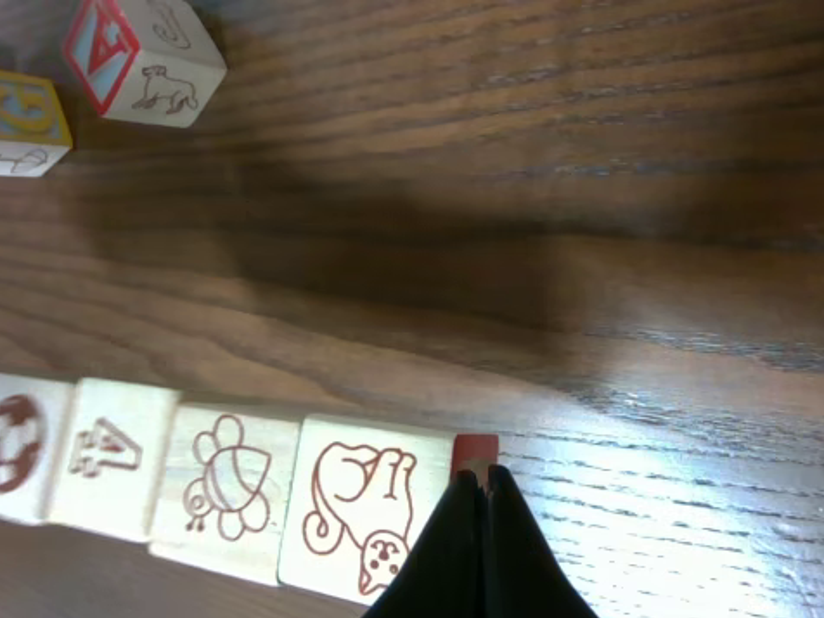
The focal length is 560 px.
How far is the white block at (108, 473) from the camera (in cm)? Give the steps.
Real size ≈ 3.1 cm
Edges: (96, 531), (129, 382)
Size in pixels = √((129 - 96)² + (531 - 382)²) = 153 px
Depth = focal length · real size / size in pixels = 560 · 3.1 / 153 = 11.3 cm
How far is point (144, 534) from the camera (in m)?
0.109
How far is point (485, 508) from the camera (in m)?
0.085
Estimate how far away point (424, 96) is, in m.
0.152
